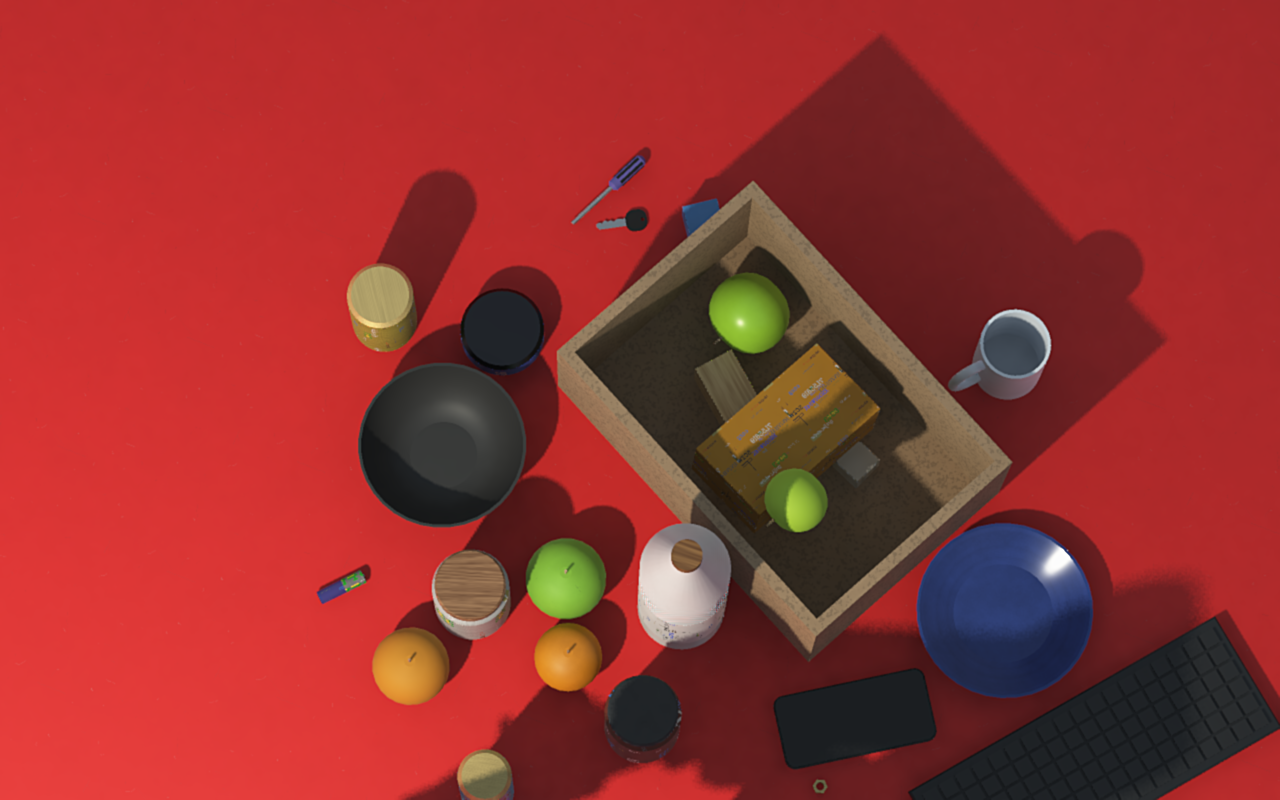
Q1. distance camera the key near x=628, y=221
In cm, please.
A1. Estimated at 508 centimetres.

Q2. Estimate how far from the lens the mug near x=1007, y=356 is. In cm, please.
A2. Maybe 505 centimetres.

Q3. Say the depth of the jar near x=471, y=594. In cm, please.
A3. Its depth is about 489 centimetres.

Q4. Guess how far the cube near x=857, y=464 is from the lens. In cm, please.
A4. Somewhere near 500 centimetres.

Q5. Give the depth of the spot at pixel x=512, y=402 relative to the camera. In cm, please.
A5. Close to 499 centimetres.

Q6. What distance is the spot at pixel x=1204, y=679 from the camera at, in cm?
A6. Its depth is about 498 centimetres.

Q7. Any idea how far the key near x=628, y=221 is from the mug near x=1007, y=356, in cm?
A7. approx 41 centimetres

